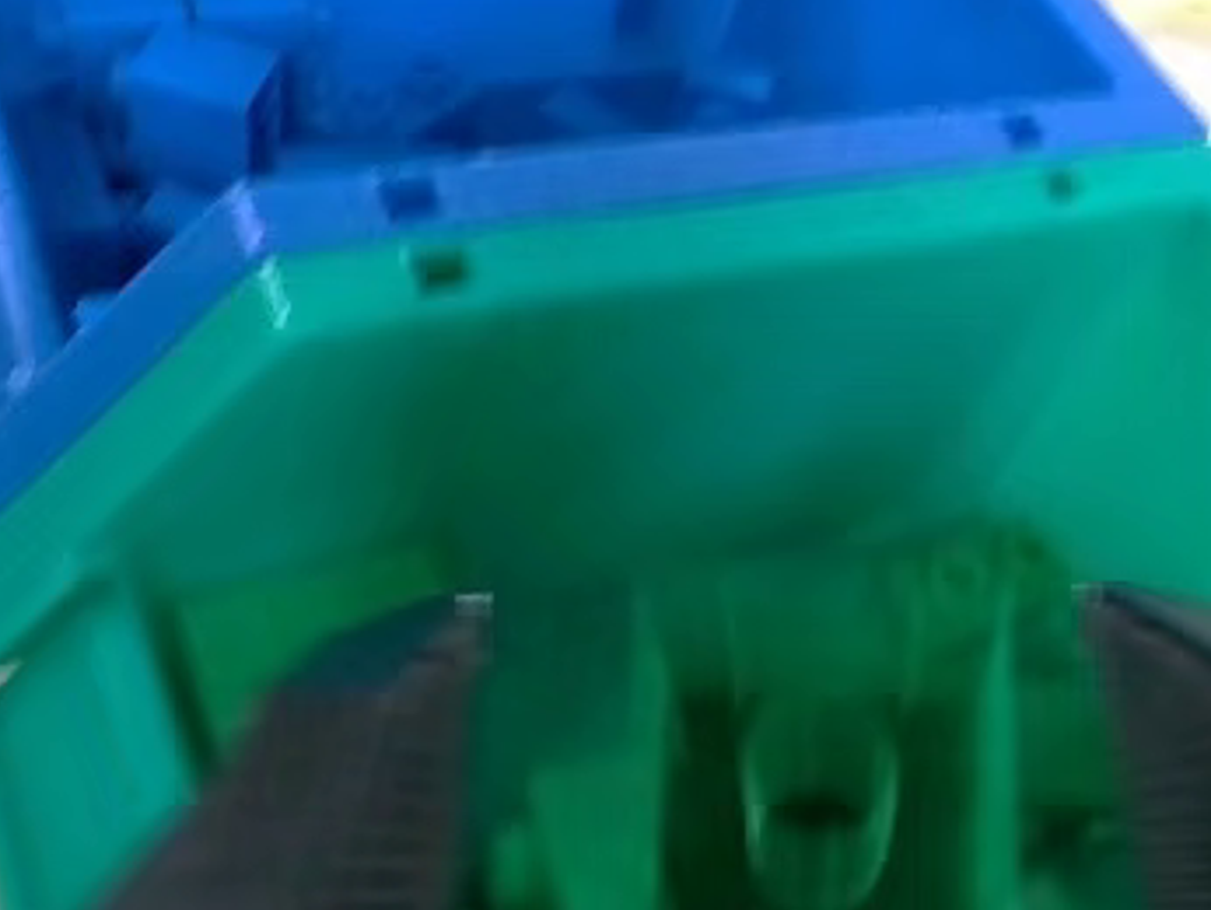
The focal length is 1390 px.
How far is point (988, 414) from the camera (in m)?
0.220
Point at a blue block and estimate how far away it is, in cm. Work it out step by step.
Location: (201, 96)
Opposite edges: (124, 108), (281, 108)
Size in the image = 281 - 124 = 157 px
True size ~ 2.4 cm
Distance = focal length * true size / size in the image = 1390 * 2.4 / 157 = 21.2 cm
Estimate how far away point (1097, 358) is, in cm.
21.8
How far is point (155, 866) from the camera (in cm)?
6.7
